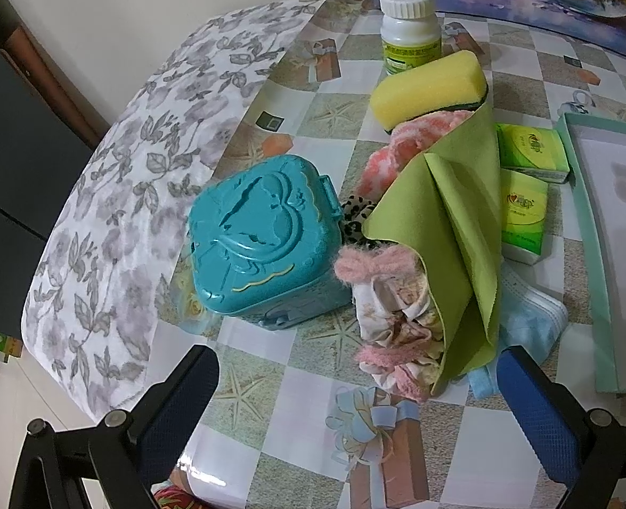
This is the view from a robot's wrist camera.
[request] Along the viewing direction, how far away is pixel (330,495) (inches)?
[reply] 6.7
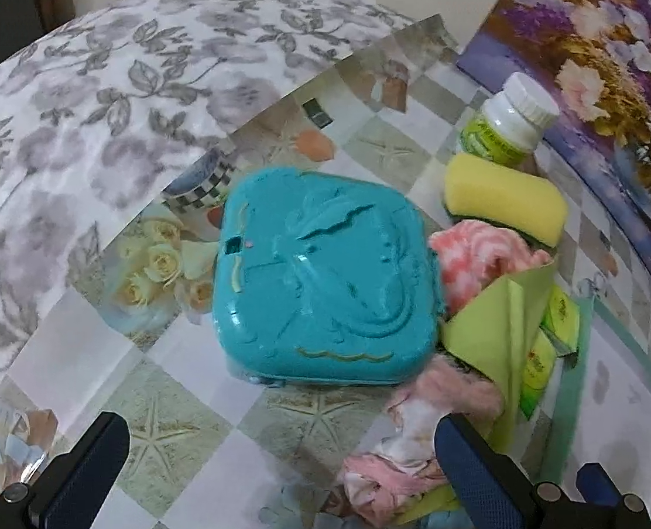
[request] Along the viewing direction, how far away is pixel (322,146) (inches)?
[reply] 10.3
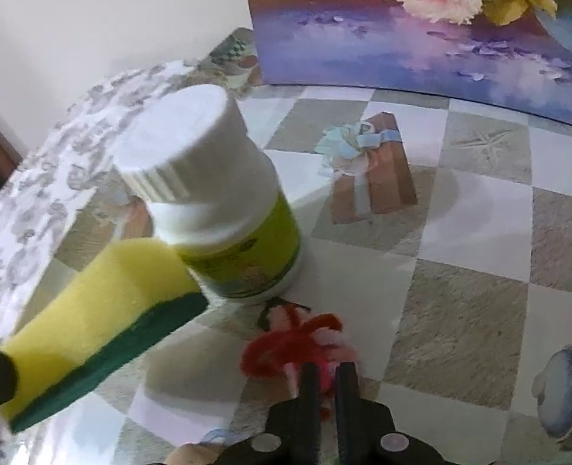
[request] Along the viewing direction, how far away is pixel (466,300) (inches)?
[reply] 6.2
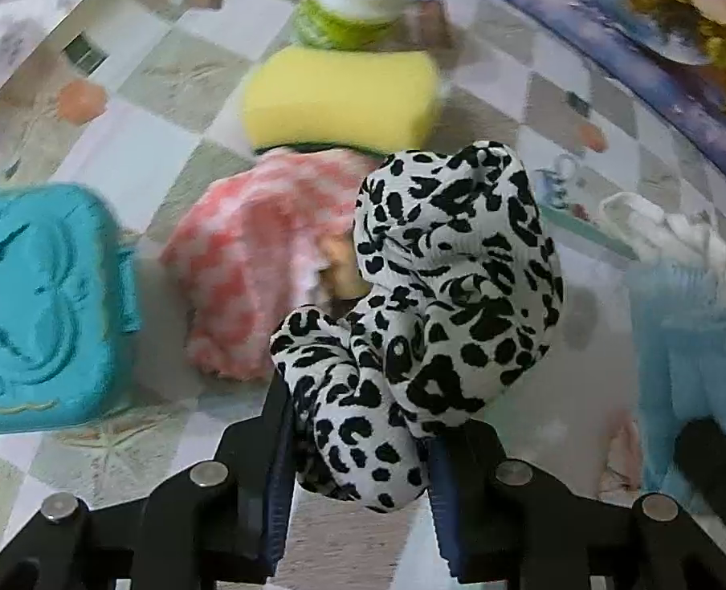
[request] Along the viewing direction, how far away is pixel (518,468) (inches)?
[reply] 3.2
